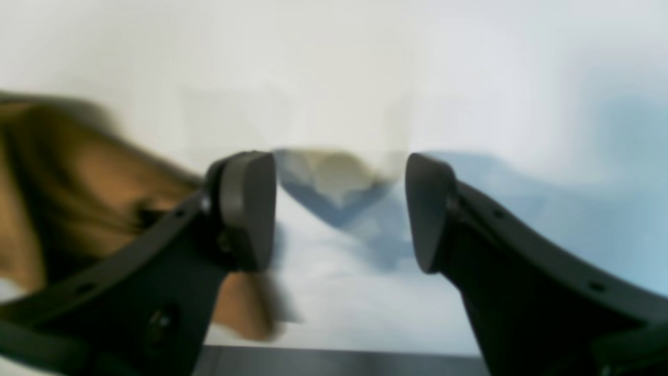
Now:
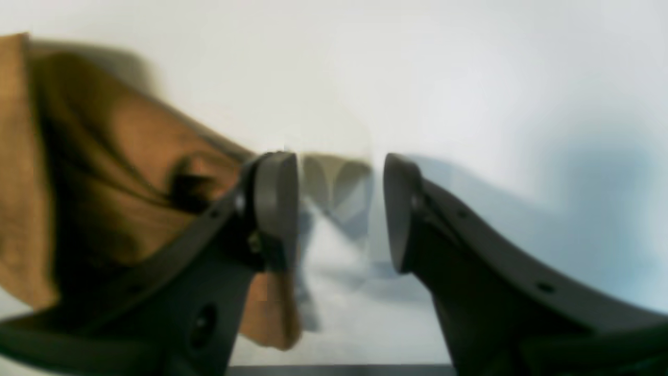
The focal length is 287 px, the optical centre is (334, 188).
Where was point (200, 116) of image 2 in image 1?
[162, 153]
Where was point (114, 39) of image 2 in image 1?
[73, 91]
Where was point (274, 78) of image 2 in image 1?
[224, 120]
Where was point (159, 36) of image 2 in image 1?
[112, 87]
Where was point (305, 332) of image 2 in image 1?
[291, 320]
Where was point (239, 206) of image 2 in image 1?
on the gripper
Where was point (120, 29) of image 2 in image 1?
[76, 83]
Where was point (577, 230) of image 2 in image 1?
hidden
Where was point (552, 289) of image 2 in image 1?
on the gripper
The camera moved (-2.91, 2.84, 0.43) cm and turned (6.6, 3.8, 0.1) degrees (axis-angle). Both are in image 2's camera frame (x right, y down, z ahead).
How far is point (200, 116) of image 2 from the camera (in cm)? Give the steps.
In image 1: (162, 153)
Lens distortion: small
With the camera's turn undone = (162, 153) rotated by (-6.6, -3.8, -0.1) degrees = (136, 186)
Shift in y = 186 - 116 = 70 px
Pixels from centre = 186 - 188 = -2 px
Depth = (focal length × move down - pixels from centre × move ahead) / shift = (287 × 2.84 - (-2) × 0.43) / 70 = (815.08 - (-0.86)) / 70 = 815.94 / 70 = 11.7 cm
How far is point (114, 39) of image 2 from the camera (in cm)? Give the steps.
In image 1: (73, 91)
Lens distortion: small
With the camera's turn undone = (73, 91) rotated by (-6.6, -3.8, -0.1) degrees = (45, 122)
Shift in y = 122 - 39 = 83 px
Pixels from centre = 122 - 188 = -66 px
Depth = (focal length × move down - pixels from centre × move ahead) / shift = (287 × 2.84 - (-66) × 0.43) / 83 = (815.08 - (-28.38)) / 83 = 843.46 / 83 = 10.2 cm
